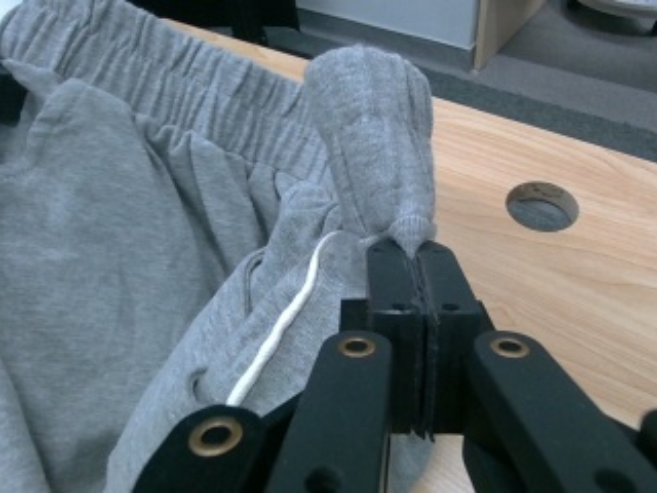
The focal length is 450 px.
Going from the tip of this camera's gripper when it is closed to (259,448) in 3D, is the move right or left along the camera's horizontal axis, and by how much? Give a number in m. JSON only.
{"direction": "left", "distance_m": 0.026}

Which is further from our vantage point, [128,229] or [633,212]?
[633,212]

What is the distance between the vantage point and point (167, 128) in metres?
0.210

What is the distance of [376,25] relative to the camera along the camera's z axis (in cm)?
164.0

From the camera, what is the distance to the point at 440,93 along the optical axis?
1.420 m

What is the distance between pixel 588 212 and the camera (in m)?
0.295

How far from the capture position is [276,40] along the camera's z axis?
1.803m

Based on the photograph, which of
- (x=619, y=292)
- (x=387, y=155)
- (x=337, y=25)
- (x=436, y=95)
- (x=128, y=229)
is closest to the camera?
(x=387, y=155)

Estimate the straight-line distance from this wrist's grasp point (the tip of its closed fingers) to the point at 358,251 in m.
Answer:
0.016

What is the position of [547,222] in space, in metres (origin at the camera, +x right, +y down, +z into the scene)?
(0.153, -0.017, 0.300)

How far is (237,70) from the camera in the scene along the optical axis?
0.700 ft

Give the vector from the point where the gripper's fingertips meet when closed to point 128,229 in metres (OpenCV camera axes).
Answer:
(-0.108, -0.014, 0.098)

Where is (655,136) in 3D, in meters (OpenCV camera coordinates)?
(0.908, -0.306, 1.156)

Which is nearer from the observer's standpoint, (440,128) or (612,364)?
(612,364)

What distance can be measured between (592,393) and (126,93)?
272 mm

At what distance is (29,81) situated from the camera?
0.636 ft

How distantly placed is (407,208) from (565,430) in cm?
6.8

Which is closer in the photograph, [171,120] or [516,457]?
[516,457]

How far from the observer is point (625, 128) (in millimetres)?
1193

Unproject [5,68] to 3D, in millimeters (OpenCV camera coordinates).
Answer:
(-129, -71, 189)

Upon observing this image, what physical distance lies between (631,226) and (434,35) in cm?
142.6

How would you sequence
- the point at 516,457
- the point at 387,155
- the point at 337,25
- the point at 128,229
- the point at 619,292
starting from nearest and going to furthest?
1. the point at 516,457
2. the point at 387,155
3. the point at 128,229
4. the point at 619,292
5. the point at 337,25

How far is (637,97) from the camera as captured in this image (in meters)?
1.271

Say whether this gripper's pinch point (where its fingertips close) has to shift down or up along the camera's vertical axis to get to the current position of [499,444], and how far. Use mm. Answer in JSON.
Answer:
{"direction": "down", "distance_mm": 21}

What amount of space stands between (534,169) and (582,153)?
0.141 feet

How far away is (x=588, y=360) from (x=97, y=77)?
0.281 m
